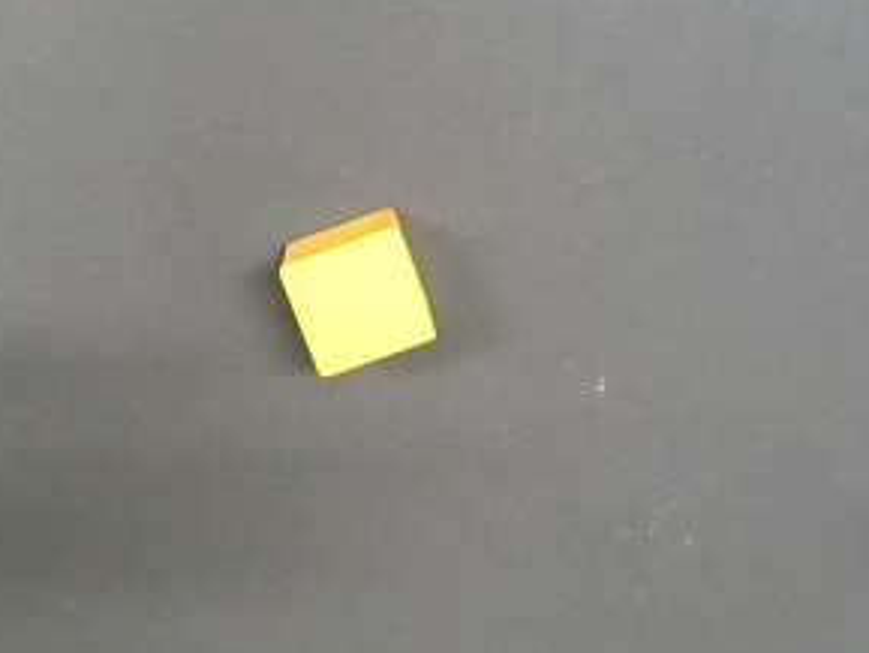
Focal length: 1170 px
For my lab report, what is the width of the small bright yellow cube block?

Around 5.4 centimeters, I'd say.

